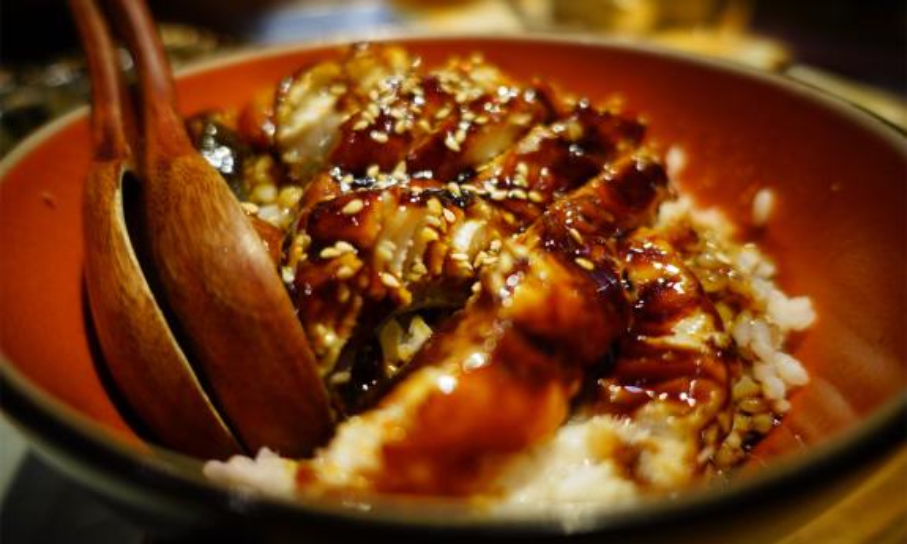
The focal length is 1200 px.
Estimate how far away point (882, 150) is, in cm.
25.4
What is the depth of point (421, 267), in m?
0.223
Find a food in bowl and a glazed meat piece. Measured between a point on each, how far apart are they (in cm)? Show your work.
Food in bowl: pixel (502, 287), depth ≈ 20.8 cm
Glazed meat piece: pixel (502, 350), depth ≈ 20.3 cm
Difference across the image ≈ 1.1 cm
Depth difference = 20.8 - 20.3 = 0.5 cm
Total distance = √(difference across the image² + depth difference²) = √(1.1² + 0.5²) = 1.2 cm
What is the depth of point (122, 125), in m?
0.258
